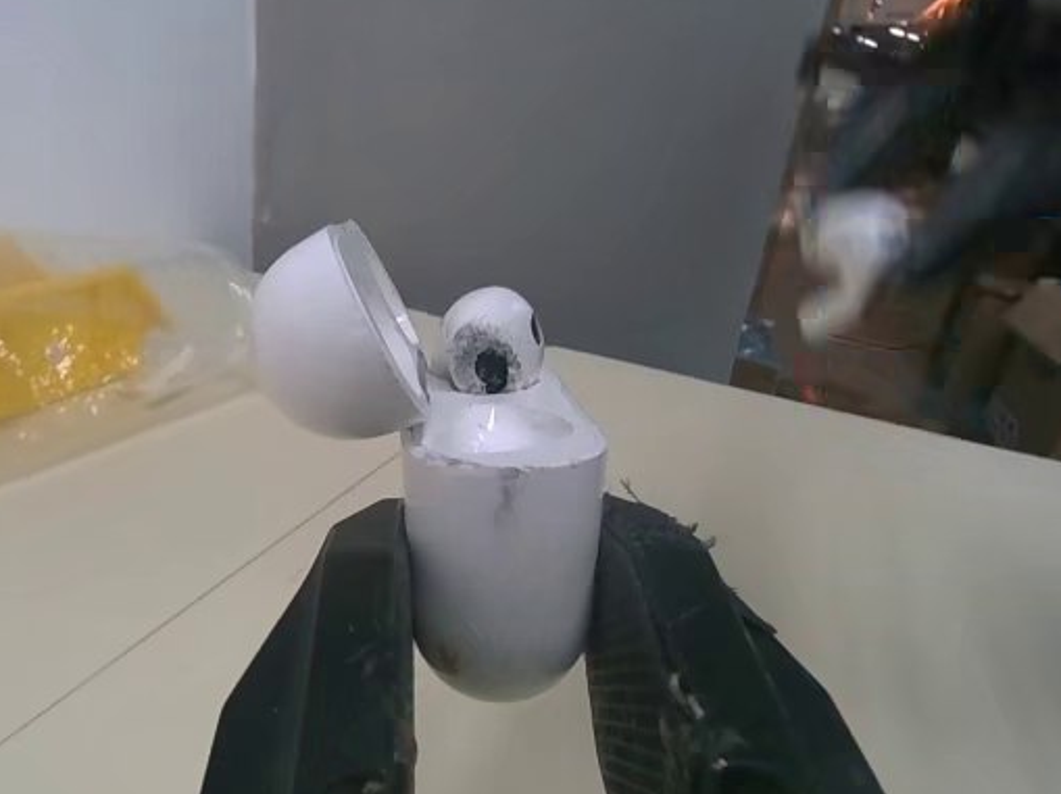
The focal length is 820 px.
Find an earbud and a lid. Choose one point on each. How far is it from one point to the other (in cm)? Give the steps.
Earbud: pixel (490, 328), depth ~ 8.0 cm
Lid: pixel (340, 363), depth ~ 7.3 cm
Difference across the image ~ 1.4 cm
Depth difference = 8.0 - 7.3 = 0.7 cm
Total distance = sqrt(difference across the image**2 + depth difference**2) = sqrt(1.4**2 + 0.7**2) = 1.6 cm
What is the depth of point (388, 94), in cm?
80.3
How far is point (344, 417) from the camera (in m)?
0.078
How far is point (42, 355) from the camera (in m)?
0.443
